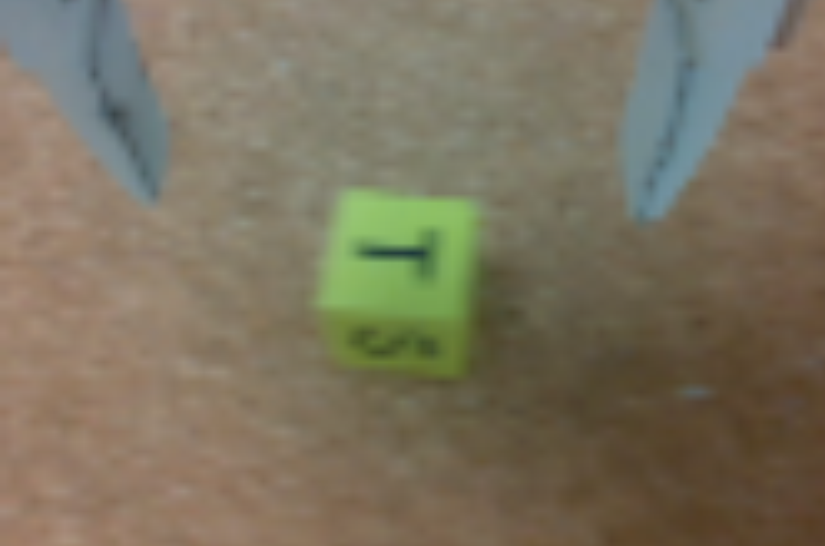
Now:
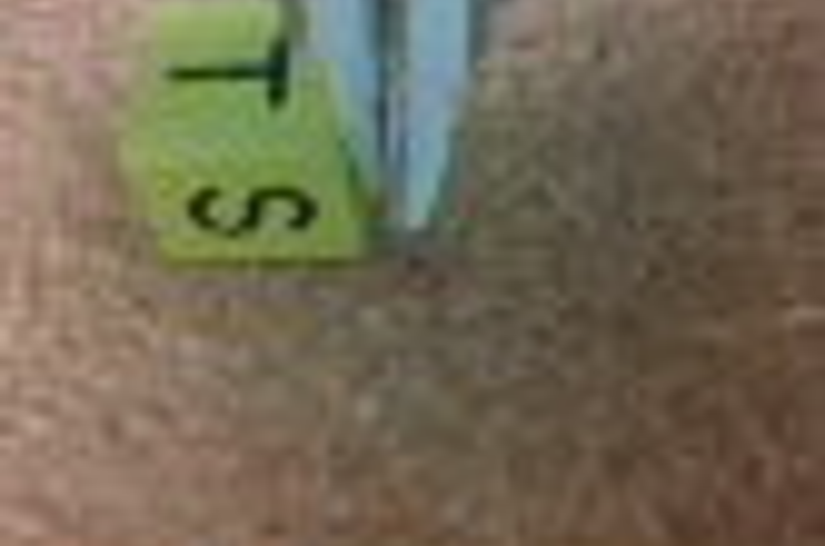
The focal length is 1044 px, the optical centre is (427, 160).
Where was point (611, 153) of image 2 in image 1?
[570, 282]
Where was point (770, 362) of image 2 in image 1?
[681, 425]
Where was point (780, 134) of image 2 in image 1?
[685, 264]
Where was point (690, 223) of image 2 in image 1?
[626, 330]
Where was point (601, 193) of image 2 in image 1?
[564, 311]
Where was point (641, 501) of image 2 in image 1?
[598, 523]
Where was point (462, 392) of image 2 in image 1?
[477, 455]
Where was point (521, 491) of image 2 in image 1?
[520, 520]
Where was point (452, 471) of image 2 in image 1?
[473, 509]
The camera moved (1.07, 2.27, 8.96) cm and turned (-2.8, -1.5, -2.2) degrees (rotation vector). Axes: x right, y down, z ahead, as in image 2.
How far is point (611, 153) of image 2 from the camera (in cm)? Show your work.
In image 1: (570, 282)
Lens distortion: small
With the camera's turn undone = (570, 282) rotated by (2.8, 1.5, 2.2) degrees = (593, 237)
Parallax in y = 237 - 153 = 84 px
Pixels from centre = 237 - 160 = 77 px
Depth = (focal length × move down - pixels from centre × move ahead) / parallax = (1044 × 2.27 - 77 × 8.96) / 84 = (2369.88 - 689.92) / 84 = 1679.96 / 84 = 20.0 cm
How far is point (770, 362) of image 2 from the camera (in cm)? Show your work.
In image 1: (681, 425)
Lens distortion: small
With the camera's turn undone = (681, 425) rotated by (2.8, 1.5, 2.2) degrees = (698, 383)
Parallax in x = 698 - 770 = -72 px
Pixels from centre = 698 - 427 = 271 px
Depth = (focal length × move right - pixels from centre × move ahead) / parallax = (1044 × 1.07 - 271 × 8.96) / (-72) = (1117.08 - 2428.16) / (-72) = -1311.08 / (-72) = 18.2 cm
